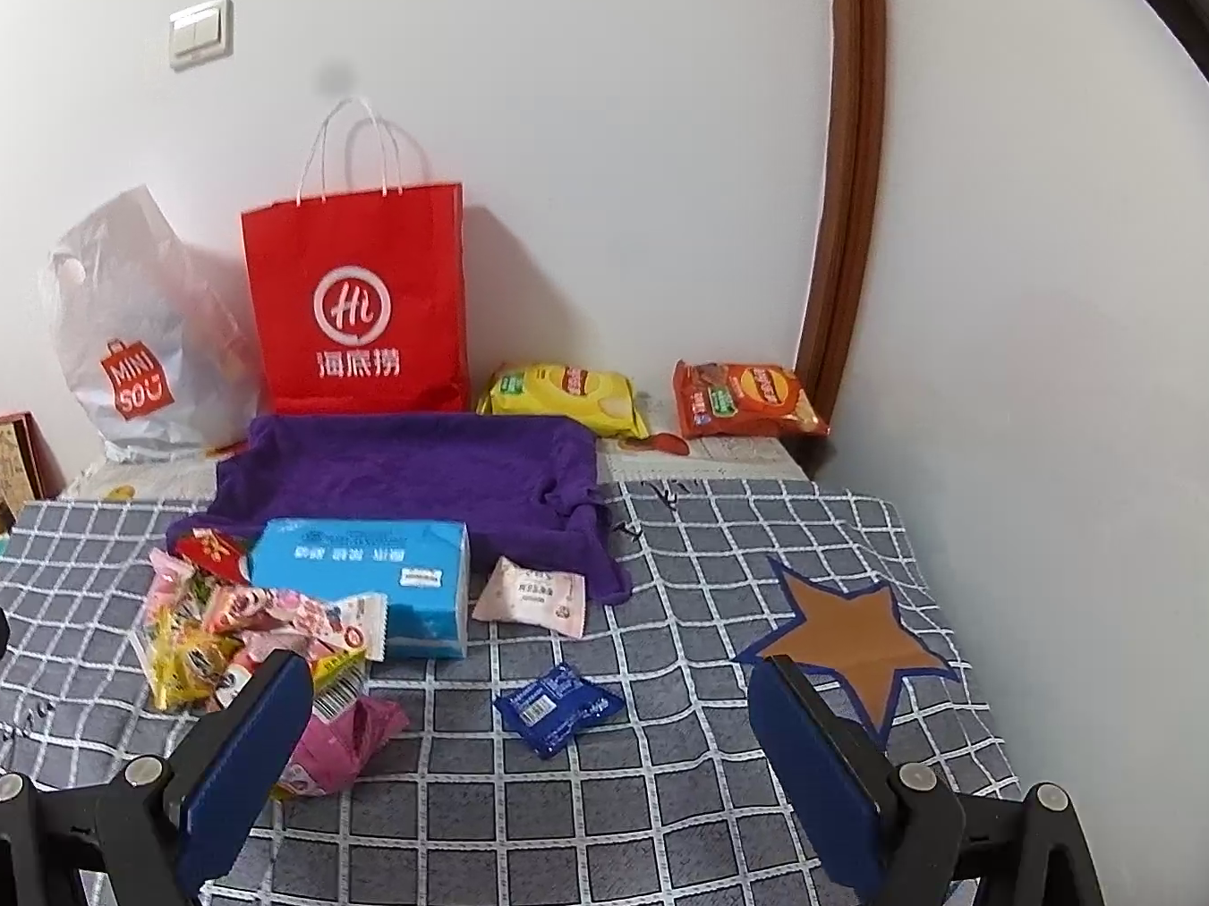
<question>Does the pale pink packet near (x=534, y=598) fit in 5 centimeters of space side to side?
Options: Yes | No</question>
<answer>Yes</answer>
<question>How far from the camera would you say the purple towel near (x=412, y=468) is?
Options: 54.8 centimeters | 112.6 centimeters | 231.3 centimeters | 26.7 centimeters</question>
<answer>54.8 centimeters</answer>
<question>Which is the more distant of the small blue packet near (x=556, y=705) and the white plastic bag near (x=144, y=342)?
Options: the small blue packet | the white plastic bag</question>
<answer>the white plastic bag</answer>
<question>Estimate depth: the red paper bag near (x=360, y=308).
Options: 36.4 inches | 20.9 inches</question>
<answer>20.9 inches</answer>
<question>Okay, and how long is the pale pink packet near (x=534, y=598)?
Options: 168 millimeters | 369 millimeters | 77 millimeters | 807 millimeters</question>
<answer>77 millimeters</answer>
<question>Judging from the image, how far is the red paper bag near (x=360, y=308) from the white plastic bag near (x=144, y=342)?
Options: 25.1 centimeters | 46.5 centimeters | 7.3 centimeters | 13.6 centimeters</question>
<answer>25.1 centimeters</answer>
